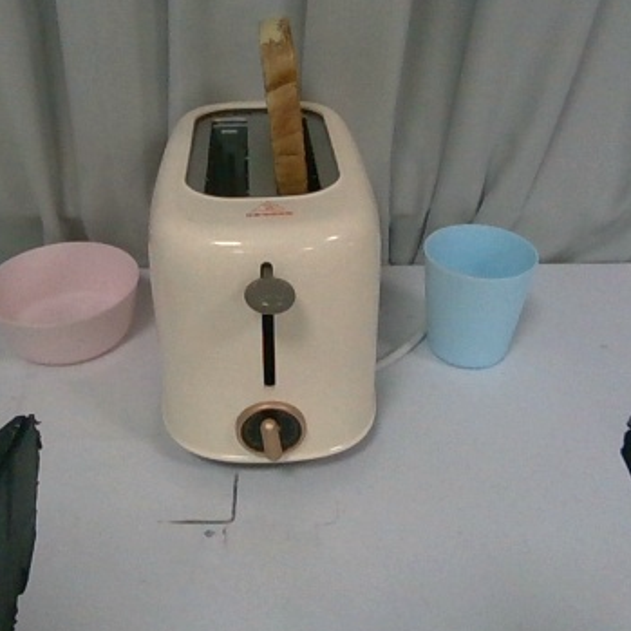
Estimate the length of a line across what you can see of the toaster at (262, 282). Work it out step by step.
Physical size ≈ 12.4 cm
Edges: (150, 282), (378, 282)
Apparent size = 378 − 150 = 228 px
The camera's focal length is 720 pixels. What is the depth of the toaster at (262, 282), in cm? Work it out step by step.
Distance from the camera = focal length × physical size / apparent size = 720 × 12.4 / 228 = 39.2 cm
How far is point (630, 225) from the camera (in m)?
0.609
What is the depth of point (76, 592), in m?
0.366
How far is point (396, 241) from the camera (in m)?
0.620
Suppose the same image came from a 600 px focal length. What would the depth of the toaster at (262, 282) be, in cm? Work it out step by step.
Distance from the camera = focal length × physical size / apparent size = 600 × 12.4 / 228 = 32.6 cm
